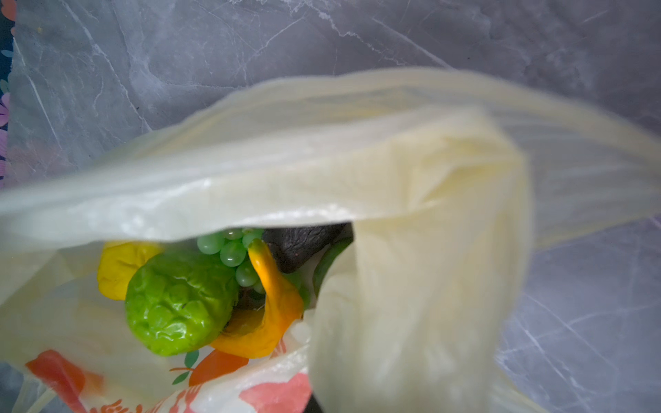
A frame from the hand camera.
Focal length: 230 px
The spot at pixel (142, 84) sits 10 in from the camera.
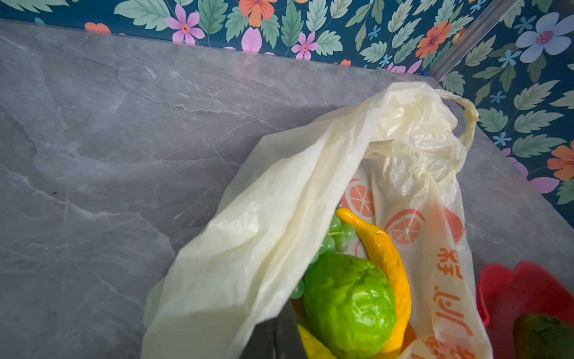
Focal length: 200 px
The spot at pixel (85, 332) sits 6 in from the camera.
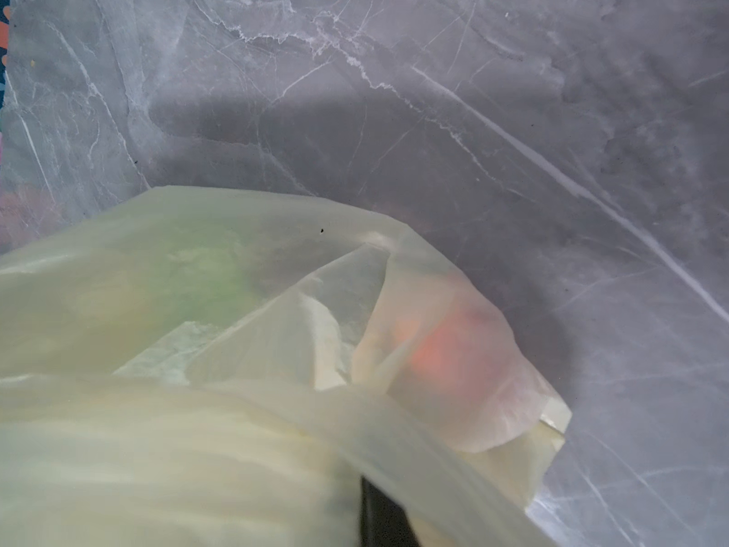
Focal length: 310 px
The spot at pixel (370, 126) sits 8 in from the camera.
